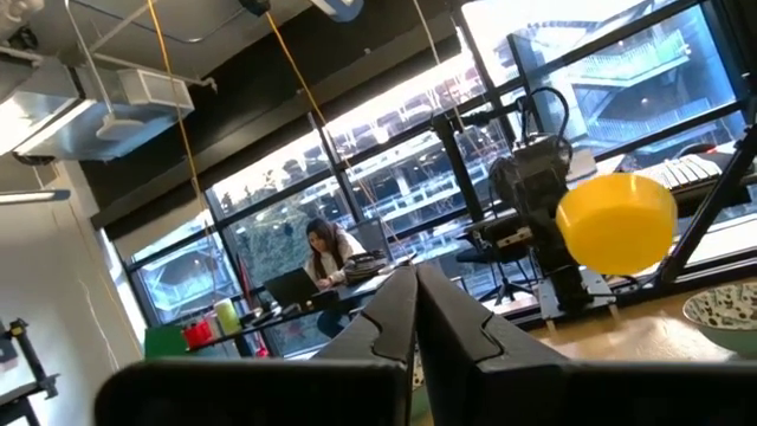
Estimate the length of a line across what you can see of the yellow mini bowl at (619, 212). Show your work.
Physical span ≈ 12.2 cm
Opposite edges: (616, 174), (616, 273)
Span in the image = 273 - 174 = 99 px
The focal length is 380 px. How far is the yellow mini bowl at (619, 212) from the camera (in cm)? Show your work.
Distance from the camera = focal length × physical span / span in the image = 380 × 12.2 / 99 = 46.8 cm
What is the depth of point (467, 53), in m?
3.022
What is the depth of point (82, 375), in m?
3.293
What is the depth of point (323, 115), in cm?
333.9
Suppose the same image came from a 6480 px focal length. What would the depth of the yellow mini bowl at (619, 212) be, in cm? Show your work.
Distance from the camera = focal length × physical span / span in the image = 6480 × 12.2 / 99 = 798.5 cm
